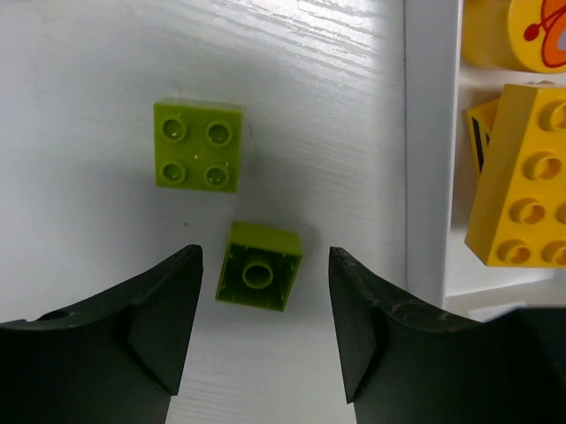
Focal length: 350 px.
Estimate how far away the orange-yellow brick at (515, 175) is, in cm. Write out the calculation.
Real span ≈ 6.4 cm
Edge pixels: (515, 85), (515, 266)
Span in pixels = 266 - 85 = 181 px
Depth = focal length · real span / span in pixels = 350 · 6.4 / 181 = 12.4 cm
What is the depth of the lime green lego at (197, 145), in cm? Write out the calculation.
Real span ≈ 3.1 cm
Edge pixels: (155, 142), (239, 148)
Span in pixels = √((239 - 155)² + (148 - 142)²) = 84 px
Depth = focal length · real span / span in pixels = 350 · 3.1 / 84 = 12.9 cm
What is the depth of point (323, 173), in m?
0.155
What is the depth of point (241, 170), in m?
0.153
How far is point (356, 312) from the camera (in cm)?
9.2
